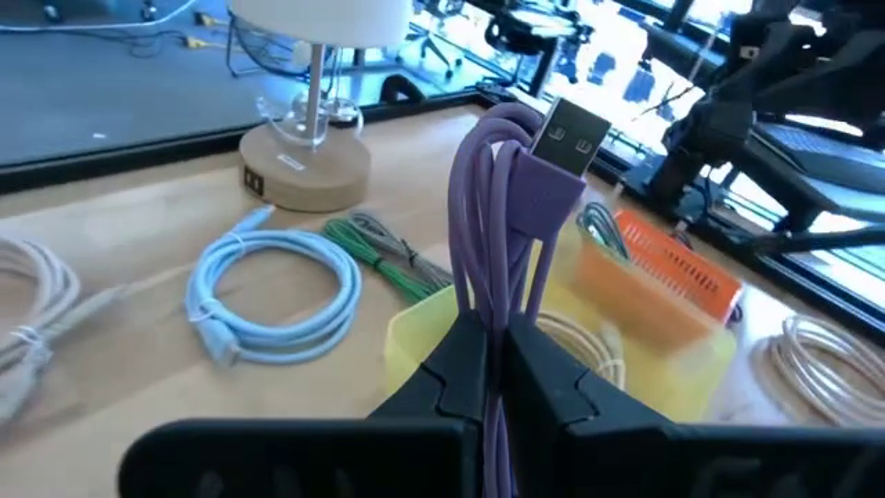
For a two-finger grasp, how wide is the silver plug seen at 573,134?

1.3 cm

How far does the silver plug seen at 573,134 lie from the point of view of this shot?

10.0 cm

